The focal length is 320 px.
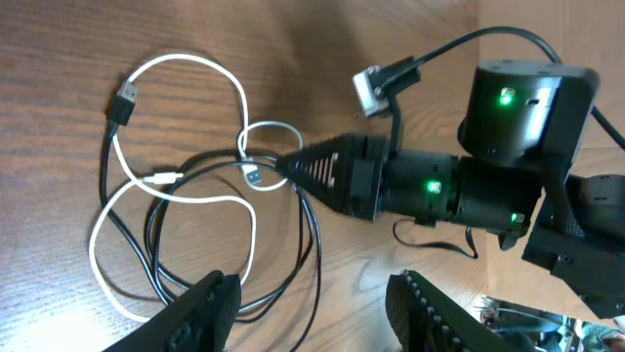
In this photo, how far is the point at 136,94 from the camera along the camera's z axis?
0.854ft

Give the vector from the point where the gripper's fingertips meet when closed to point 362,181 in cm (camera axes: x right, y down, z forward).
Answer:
(3.8, -3.0, 15.2)

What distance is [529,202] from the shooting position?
8.94 inches

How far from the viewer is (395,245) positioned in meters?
0.544

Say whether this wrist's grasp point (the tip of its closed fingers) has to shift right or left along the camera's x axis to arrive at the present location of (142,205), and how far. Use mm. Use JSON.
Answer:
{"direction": "left", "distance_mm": 145}

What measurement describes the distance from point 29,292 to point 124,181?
96 millimetres

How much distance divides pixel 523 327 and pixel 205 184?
12.830 ft

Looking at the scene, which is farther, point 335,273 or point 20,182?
point 335,273

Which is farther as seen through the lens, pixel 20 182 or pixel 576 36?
pixel 576 36

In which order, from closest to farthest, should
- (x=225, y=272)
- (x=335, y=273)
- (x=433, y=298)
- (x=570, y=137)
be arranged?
(x=433, y=298) < (x=570, y=137) < (x=225, y=272) < (x=335, y=273)

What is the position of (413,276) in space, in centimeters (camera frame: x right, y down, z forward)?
(2.8, 2.8, 8.9)

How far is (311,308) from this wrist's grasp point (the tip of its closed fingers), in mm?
340

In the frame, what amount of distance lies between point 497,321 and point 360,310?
141.74 inches

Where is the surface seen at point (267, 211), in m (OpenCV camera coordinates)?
(-0.053, 0.040, 0.357)

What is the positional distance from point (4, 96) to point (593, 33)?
3.085 ft

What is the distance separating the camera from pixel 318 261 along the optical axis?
414 mm

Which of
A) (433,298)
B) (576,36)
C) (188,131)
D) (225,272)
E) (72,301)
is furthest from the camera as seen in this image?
(576,36)

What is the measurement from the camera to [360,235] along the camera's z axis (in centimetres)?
47.7

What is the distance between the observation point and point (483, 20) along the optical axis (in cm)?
80.0

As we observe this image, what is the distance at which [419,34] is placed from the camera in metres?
0.592

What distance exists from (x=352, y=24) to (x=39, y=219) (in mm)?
422

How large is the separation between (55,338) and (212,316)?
0.230 m

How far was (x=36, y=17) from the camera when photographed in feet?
0.714

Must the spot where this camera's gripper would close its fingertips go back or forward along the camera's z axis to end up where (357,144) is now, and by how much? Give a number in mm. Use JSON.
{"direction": "forward", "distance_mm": 159}

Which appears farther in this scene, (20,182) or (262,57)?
(262,57)

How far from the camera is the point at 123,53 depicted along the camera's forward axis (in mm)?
254

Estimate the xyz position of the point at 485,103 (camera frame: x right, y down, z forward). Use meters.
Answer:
(0.111, -0.047, 0.204)
